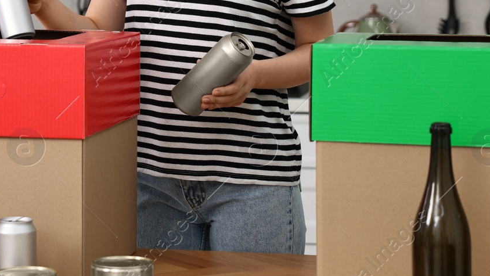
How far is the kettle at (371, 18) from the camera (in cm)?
802.2
